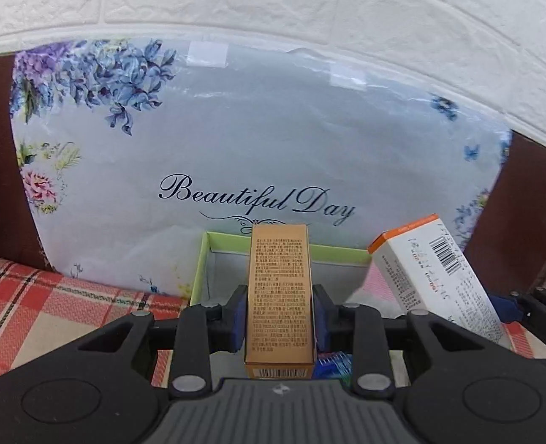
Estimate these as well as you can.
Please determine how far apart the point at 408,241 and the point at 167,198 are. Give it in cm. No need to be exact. 20 centimetres
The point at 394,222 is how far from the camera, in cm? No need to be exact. 29 centimetres
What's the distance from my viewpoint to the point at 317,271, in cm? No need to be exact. 30 centimetres
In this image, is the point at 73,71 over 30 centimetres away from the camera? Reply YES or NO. NO
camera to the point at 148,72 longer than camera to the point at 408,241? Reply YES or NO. YES
